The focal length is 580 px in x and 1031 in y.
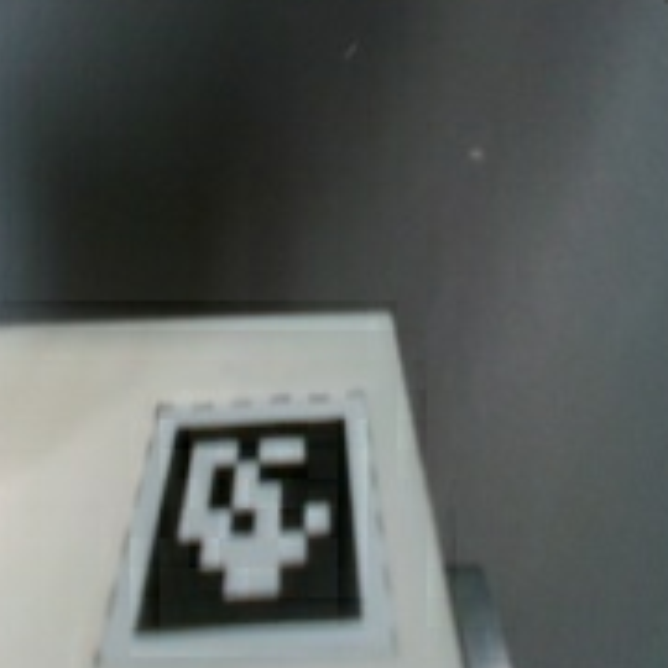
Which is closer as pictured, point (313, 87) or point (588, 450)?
point (313, 87)

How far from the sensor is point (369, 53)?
123mm

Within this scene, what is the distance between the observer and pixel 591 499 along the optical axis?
0.156 meters

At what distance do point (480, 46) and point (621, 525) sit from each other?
84 mm

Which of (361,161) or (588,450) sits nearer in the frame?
(361,161)

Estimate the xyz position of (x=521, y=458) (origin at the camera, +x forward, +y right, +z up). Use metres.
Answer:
(0.151, 0.047, -0.018)

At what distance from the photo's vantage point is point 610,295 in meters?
0.144

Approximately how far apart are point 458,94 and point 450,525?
0.204 ft

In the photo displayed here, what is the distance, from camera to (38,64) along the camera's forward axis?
0.115 meters

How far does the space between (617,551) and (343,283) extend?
8.7 cm

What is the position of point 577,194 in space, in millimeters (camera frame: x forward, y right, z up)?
(137, 56, 18)

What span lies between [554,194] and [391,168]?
0.038 m

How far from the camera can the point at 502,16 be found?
0.412 ft

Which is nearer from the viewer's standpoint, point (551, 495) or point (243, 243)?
point (243, 243)

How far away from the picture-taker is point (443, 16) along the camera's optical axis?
12.4cm

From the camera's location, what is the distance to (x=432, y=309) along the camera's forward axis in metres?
0.139

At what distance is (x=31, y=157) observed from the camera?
0.391 ft

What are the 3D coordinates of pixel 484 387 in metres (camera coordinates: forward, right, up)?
(0.145, 0.037, -0.007)

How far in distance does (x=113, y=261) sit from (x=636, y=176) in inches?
4.68

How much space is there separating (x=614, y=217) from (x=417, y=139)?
49 millimetres

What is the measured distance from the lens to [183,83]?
120 millimetres
